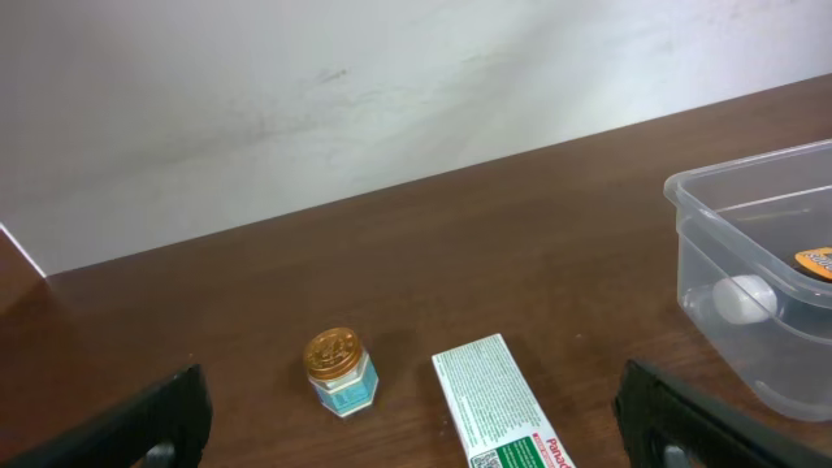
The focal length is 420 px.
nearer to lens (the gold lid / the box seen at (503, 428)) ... the box
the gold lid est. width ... 4 cm
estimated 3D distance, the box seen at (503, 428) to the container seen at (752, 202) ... 22 cm
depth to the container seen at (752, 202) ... 28 cm
